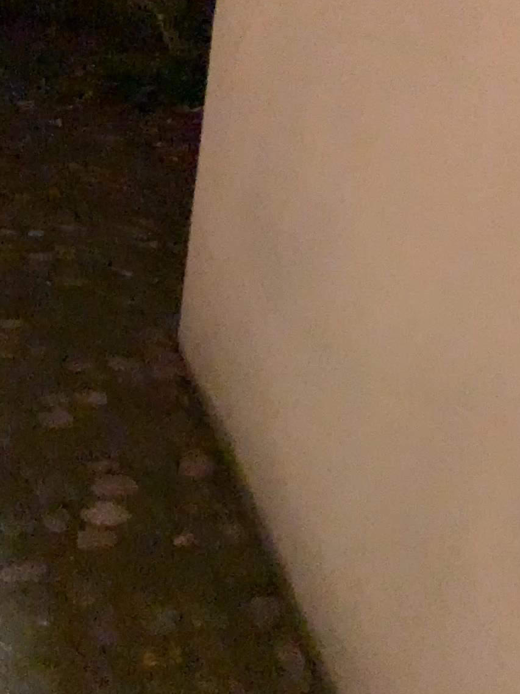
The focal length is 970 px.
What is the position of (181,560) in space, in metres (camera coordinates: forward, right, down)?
(1.87, -0.15, 0.41)

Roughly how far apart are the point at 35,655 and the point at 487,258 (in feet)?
3.29

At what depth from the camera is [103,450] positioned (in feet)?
7.03

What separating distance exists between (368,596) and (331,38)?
87cm

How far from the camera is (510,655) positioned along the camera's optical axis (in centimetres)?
107

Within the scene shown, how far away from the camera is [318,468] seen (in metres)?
1.62

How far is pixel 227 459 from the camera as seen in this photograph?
2.16 meters

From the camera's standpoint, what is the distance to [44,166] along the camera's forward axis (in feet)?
12.6

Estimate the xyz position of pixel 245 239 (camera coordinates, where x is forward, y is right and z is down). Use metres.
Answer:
(1.99, -0.03, -0.22)

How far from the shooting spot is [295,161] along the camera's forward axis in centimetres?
171

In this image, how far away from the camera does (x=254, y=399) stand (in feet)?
6.35

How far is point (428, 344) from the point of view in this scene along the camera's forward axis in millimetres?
1243

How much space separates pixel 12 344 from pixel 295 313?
1.07 m

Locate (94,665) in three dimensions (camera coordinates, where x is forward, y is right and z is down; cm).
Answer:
(159, -27, 52)

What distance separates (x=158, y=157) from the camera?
13.8ft

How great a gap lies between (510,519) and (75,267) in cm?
217
